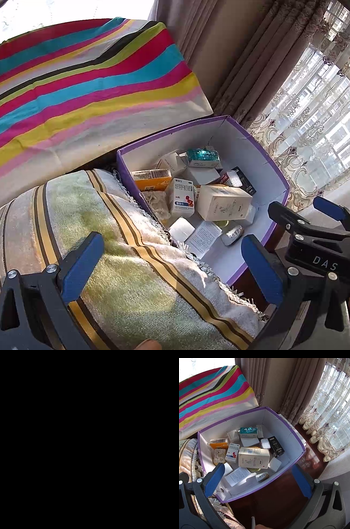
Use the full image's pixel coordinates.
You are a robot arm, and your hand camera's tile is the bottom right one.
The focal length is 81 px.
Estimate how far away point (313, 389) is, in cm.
52.4
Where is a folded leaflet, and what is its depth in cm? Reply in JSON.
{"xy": [237, 476], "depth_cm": 24.5}
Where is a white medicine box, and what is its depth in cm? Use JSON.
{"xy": [232, 454], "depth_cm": 27.7}
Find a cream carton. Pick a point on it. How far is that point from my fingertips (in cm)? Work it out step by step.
Where the fingertips would meet: at (259, 462), depth ≈ 12.9 cm
Cream carton: at (254, 457), depth ≈ 24.1 cm
Ahead = object depth - fingertip depth = 24.1 - 12.9 = 11.2 cm
Right of the fingertips ≈ -1.5 cm
Down from the fingertips ≈ 1.8 cm
Total distance = √(ahead² + right² + down²) = √(11.2² + (-1.5)² + 1.8²) = 11.4 cm
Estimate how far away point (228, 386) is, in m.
0.38
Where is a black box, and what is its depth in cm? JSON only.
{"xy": [276, 446], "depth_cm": 31.6}
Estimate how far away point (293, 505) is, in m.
0.61
